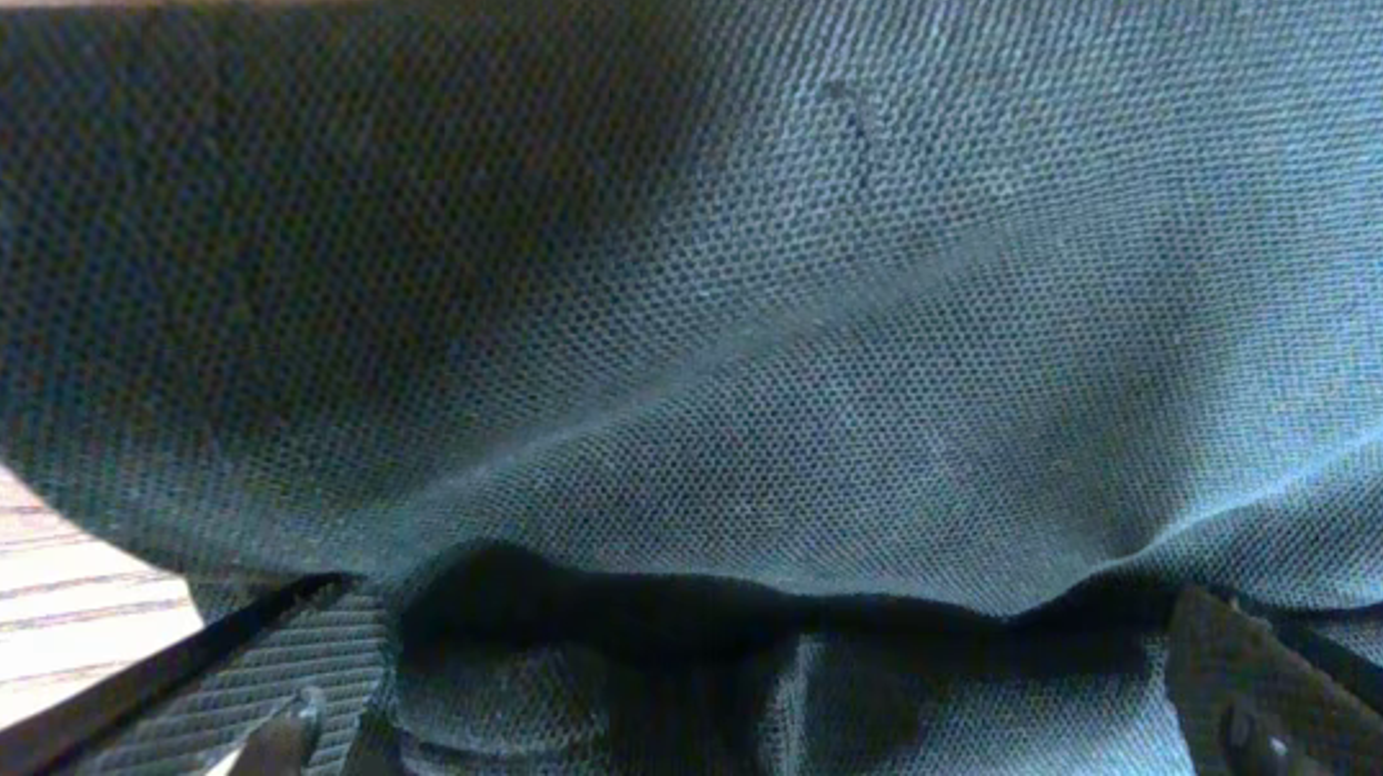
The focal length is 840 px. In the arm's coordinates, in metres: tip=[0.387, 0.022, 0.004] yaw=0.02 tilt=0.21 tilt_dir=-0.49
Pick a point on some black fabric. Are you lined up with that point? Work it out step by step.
Black fabric: pixel (844, 312)
Spot straight below the gripper: (764, 590)
Gap right in the picture: about 0.007 m
Gap up in the picture: about 0.039 m
Picture right, in the arm's axes = (cos(yaw), sin(yaw)) = (cos(0.02), sin(0.02)) = (1.000, 0.020)
Picture up, in the arm's axes = (-sin(yaw), cos(yaw)) = (-0.020, 1.000)
Move = gap right * picture right + gap up * picture up = 0.007 * (1.000, 0.020) + 0.039 * (-0.020, 1.000) = (0.006, 0.039) m
Goal = tip + move = (0.387, 0.022) + (0.006, 0.039) = (0.393, 0.061) m
Distance to move = sqrt(0.006^2 + 0.039^2) = 0.039 m
Lined up (within 0.02 m)? 0.039 >= 0.02, so no
